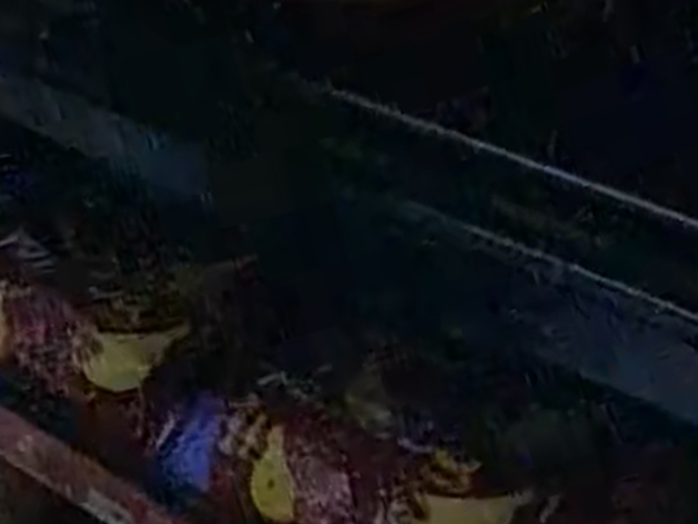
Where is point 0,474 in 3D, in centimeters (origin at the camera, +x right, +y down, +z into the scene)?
(-23.6, 14.4, 74.8)

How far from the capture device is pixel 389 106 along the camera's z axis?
1.761 feet

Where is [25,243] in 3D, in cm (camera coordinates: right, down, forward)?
(-19.8, -1.2, 68.3)

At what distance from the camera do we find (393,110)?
21.26 inches

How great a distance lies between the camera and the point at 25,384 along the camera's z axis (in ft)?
2.11

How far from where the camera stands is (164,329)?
62.8 centimetres

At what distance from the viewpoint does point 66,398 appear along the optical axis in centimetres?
63.2

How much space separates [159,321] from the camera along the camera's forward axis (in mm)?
631

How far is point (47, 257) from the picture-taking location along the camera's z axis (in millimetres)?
671

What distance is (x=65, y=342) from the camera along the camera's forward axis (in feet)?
2.12

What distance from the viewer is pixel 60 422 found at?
628mm
